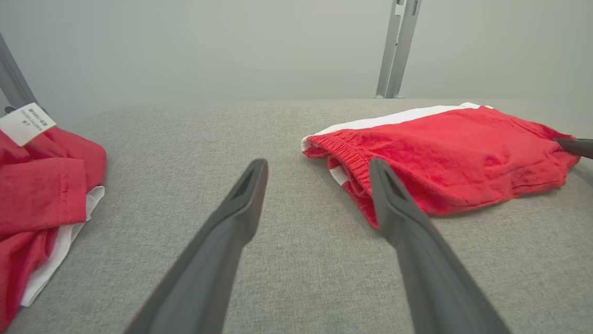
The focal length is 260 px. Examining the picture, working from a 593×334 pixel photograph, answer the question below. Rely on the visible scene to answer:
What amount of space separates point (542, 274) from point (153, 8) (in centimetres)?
81.0

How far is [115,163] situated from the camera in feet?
0.96

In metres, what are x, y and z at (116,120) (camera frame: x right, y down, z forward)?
(-0.269, -0.070, 0.386)

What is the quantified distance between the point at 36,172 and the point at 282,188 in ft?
0.64

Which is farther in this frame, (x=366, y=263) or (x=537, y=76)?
(x=537, y=76)

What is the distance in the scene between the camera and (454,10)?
63.1 centimetres

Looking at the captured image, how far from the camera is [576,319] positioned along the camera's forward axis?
0.528ft

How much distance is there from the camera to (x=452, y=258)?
6.4 centimetres

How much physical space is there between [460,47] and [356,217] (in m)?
0.74

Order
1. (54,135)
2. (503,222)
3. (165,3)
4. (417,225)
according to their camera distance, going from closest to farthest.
(417,225) < (503,222) < (54,135) < (165,3)

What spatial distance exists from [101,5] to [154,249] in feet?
2.20

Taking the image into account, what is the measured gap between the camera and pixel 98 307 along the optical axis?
0.575 ft

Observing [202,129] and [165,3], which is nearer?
[202,129]

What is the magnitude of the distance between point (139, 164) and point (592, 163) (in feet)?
1.78

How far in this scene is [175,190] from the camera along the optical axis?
0.25 metres

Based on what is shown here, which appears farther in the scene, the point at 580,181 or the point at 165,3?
the point at 165,3

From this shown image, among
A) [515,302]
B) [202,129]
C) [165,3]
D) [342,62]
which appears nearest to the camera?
[515,302]

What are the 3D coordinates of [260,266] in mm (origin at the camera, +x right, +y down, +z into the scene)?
(-26, 73, 194)

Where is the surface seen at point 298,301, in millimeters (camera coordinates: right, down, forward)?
(2, 91, 176)

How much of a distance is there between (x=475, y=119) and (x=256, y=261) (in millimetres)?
285

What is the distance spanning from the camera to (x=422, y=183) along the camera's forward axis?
0.21 meters

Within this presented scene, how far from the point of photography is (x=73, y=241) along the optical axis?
8.39 inches

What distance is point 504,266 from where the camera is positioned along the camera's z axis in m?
0.19
